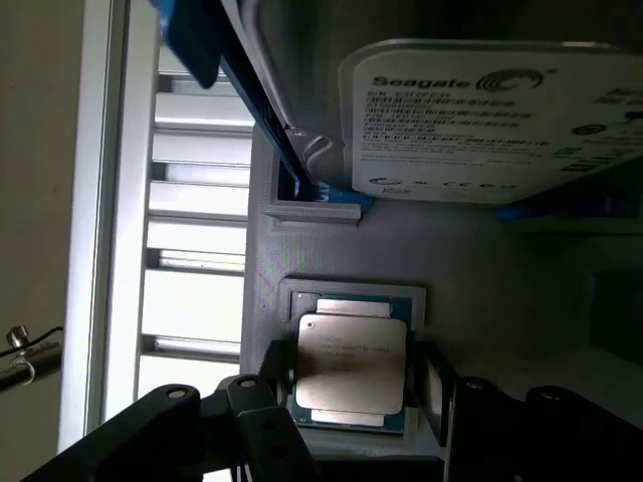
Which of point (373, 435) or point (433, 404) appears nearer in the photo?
point (433, 404)

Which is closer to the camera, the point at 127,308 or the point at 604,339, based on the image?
the point at 604,339

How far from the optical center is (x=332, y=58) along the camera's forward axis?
0.050 meters

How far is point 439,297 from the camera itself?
0.537 feet

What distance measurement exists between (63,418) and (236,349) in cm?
8.8

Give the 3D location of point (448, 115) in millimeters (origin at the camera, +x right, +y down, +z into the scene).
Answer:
(21, -21, 65)

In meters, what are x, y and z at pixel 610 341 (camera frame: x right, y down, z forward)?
(0.111, 0.037, 0.150)

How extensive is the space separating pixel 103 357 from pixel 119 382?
1.4 cm

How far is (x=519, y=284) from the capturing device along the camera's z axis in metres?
0.161

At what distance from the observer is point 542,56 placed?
0.045 meters

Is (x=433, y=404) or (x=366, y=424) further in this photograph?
(x=366, y=424)

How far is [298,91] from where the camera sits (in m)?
0.061

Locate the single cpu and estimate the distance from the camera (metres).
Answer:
[352, 365], 0.152 metres

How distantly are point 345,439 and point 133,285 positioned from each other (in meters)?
0.115

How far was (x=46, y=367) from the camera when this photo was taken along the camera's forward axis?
1.255 ft

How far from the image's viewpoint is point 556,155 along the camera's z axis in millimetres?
83

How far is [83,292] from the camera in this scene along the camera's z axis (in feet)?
0.590

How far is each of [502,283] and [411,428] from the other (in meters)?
0.069
